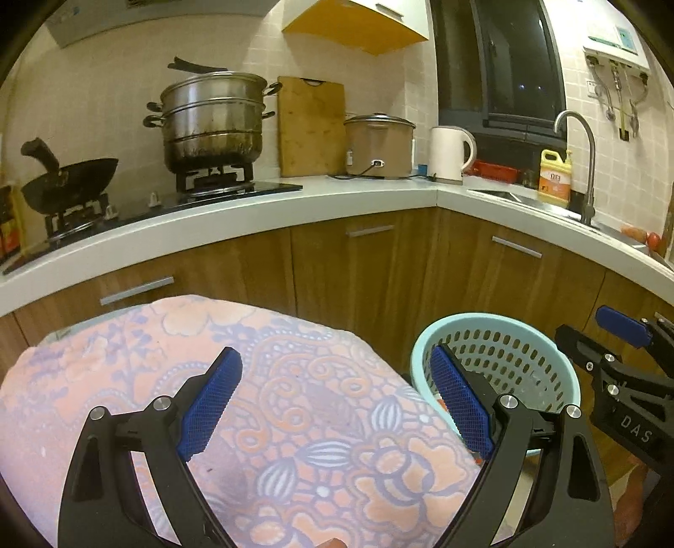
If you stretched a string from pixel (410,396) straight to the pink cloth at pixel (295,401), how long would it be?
9.9 centimeters
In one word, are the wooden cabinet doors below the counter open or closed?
Closed
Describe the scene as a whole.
This is a kitchen with a curved light-coloured counter above wooden cabinets, holding a gas stove with cookware on it, several appliances and a sink. In the foreground is a surface covered with a pink patterned cloth, with a light blue plastic basket beside it. Dark gripper jaws with blue textured pads reach in from the bottom of the view.
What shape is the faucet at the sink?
The faucet rises straight up and curves over at the top like a hook.
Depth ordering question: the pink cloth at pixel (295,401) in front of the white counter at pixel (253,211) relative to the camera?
yes
